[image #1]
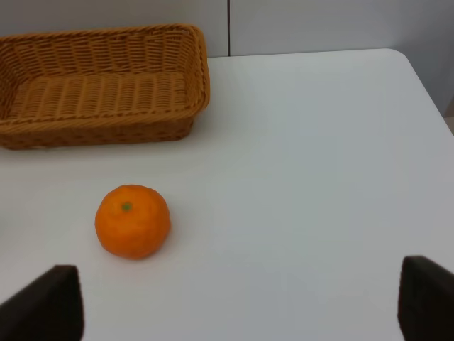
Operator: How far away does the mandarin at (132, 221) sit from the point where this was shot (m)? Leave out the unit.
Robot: 0.411
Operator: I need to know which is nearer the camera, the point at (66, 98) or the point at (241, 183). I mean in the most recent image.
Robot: point at (241, 183)
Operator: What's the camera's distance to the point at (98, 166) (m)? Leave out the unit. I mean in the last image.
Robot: 0.530
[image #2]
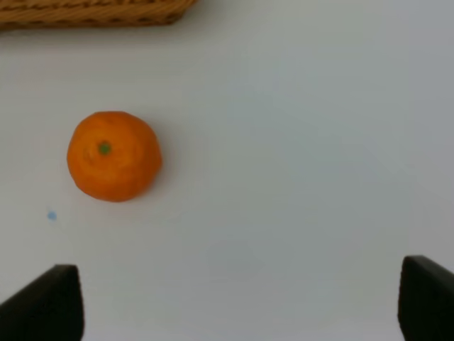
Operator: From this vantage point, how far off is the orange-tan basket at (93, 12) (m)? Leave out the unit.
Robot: 0.354
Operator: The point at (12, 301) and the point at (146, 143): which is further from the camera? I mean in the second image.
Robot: point at (146, 143)
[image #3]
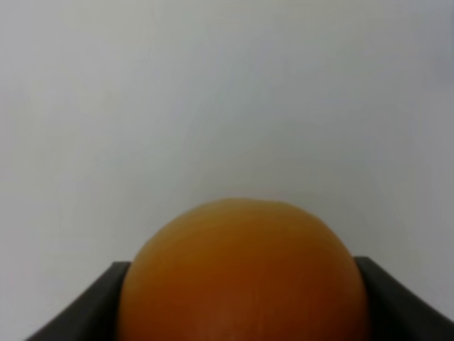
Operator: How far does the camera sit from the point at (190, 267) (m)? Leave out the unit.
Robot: 0.089
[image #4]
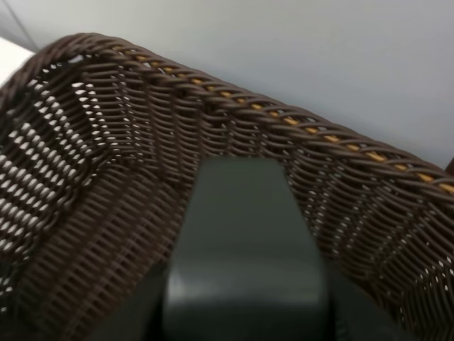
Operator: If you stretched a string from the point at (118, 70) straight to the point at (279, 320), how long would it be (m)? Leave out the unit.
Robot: 0.229
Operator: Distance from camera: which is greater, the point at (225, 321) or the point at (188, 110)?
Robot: point at (188, 110)
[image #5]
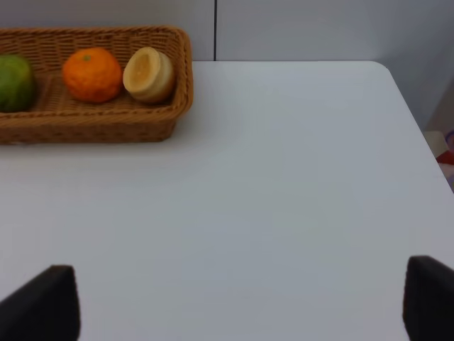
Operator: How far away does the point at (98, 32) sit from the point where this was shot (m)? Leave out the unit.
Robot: 0.606
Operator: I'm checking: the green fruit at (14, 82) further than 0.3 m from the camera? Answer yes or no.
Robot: Yes.
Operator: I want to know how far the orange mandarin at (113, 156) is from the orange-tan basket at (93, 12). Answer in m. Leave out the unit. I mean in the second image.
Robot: 0.122
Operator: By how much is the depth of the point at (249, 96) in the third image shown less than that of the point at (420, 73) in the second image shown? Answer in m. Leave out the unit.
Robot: 0.252
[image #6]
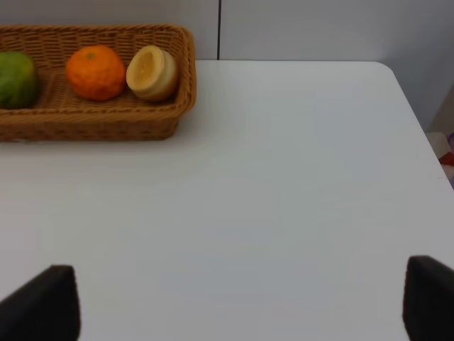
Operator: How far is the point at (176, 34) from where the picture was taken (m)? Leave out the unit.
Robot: 0.613
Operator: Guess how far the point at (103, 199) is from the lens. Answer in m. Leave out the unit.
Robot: 0.485
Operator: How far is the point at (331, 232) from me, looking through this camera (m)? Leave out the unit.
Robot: 0.459
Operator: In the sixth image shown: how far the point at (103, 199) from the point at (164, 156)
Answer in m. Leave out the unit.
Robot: 0.094
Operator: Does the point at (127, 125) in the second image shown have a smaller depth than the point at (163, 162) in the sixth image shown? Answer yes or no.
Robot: Yes.
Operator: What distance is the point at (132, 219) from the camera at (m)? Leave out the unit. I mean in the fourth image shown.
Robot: 0.302
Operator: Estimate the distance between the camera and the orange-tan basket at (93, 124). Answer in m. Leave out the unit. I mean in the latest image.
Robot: 0.510
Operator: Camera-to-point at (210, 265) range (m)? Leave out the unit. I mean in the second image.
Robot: 0.356
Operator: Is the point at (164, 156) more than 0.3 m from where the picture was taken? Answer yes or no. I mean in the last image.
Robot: Yes.
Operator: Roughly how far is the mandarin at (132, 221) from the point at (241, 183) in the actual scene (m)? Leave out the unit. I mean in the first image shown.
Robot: 0.145
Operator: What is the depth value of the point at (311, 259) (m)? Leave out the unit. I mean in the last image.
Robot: 0.435
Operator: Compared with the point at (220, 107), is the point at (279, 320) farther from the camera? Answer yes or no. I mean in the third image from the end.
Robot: No.
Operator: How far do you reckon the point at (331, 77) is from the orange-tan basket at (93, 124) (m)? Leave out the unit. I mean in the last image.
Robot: 0.368
